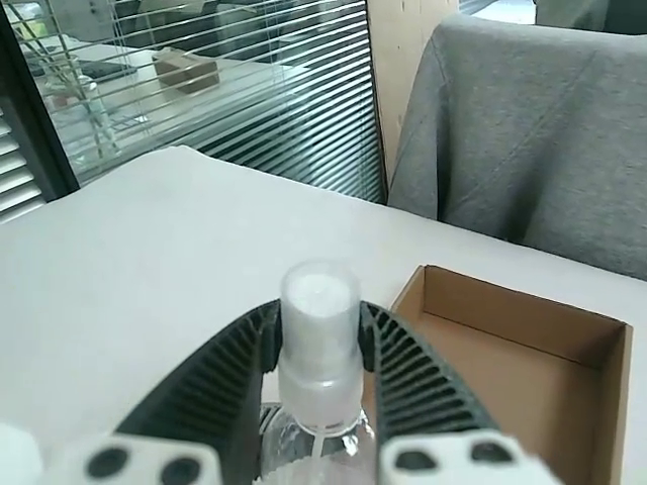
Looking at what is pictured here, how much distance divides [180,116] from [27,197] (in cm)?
33.8

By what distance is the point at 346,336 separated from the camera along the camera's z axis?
126 mm

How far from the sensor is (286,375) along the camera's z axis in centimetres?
13.2

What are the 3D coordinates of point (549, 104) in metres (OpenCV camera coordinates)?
(0.206, -0.131, 0.435)

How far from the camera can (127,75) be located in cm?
83.4

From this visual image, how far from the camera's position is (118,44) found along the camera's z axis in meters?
0.805

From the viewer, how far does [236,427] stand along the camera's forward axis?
87 millimetres

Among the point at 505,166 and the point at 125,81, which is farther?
the point at 125,81

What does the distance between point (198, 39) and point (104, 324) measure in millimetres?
684

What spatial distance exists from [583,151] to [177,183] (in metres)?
0.539

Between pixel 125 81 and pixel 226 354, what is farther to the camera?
pixel 125 81

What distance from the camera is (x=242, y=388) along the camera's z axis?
0.096 meters

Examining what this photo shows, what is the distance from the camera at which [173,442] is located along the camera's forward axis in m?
0.080

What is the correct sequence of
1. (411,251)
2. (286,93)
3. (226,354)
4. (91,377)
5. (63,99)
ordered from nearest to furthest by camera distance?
(226,354) < (91,377) < (411,251) < (63,99) < (286,93)

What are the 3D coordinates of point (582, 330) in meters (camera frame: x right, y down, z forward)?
(0.207, 0.073, 0.379)

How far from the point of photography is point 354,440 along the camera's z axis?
14.7cm

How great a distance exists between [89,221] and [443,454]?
644mm

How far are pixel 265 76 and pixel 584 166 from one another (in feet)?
2.676

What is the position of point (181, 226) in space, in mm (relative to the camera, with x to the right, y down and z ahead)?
(-196, -21, 592)

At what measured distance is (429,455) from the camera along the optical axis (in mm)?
75

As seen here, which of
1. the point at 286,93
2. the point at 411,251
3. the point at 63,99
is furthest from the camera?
the point at 286,93

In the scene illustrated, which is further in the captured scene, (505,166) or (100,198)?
(100,198)

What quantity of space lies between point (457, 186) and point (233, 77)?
0.662 meters
